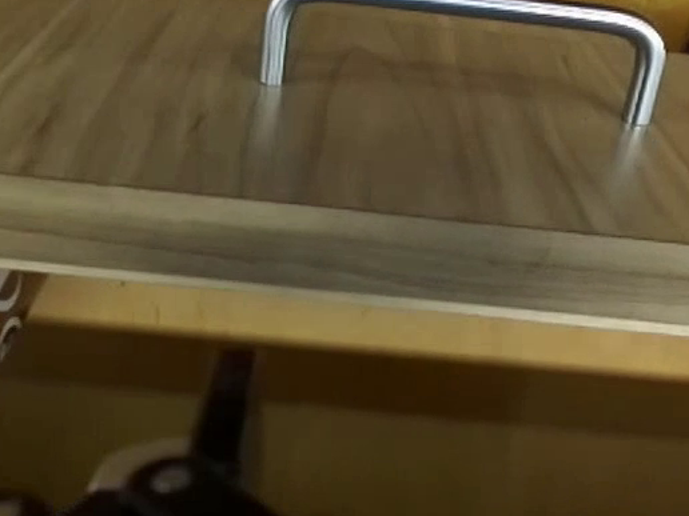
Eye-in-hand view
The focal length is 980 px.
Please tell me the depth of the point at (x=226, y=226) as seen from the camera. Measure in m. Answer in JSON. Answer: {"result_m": 0.202}
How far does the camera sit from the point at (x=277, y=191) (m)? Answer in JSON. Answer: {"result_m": 0.205}
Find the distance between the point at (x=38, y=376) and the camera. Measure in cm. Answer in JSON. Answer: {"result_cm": 33.5}
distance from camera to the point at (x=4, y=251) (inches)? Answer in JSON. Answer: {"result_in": 8.1}
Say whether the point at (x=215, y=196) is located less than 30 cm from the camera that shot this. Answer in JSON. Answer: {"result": true}
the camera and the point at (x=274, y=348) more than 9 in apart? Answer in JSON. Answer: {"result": true}
